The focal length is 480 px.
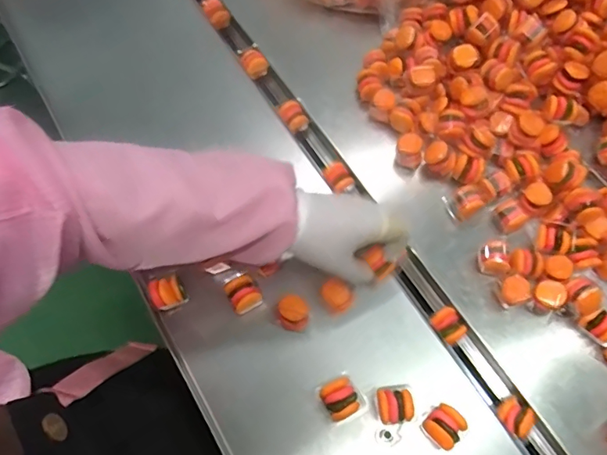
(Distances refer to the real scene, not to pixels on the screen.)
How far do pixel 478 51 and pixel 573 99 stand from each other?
0.120 metres

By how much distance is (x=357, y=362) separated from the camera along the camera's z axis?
19.53 inches

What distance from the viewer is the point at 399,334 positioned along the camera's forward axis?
1.612 feet

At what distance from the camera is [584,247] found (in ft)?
1.634

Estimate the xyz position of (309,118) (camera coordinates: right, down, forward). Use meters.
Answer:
(0.007, -0.132, 0.585)

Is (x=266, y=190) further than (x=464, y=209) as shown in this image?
No

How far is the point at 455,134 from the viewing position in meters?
0.543

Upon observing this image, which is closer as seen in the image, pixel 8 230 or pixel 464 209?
pixel 8 230

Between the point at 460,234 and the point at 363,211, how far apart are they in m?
0.160

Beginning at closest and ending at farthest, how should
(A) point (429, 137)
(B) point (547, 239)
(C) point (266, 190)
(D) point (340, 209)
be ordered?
(C) point (266, 190) < (D) point (340, 209) < (B) point (547, 239) < (A) point (429, 137)

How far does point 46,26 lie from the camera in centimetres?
129.3

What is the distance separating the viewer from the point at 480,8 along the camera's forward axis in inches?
22.94

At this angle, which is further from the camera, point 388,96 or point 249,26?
point 249,26

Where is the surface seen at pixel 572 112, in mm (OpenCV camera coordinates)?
(301, -128, 542)

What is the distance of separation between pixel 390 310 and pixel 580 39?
14.66 inches

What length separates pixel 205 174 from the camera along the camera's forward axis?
1.257 feet

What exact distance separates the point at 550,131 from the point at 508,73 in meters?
0.081

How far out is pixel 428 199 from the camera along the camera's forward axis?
552mm

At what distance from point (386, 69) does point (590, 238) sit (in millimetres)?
298

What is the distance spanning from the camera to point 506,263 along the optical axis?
493 millimetres

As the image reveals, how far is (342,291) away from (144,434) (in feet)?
0.713

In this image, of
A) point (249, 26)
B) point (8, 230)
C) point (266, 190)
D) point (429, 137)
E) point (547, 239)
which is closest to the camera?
point (8, 230)

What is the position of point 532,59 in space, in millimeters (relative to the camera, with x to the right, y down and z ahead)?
(260, -191, 550)
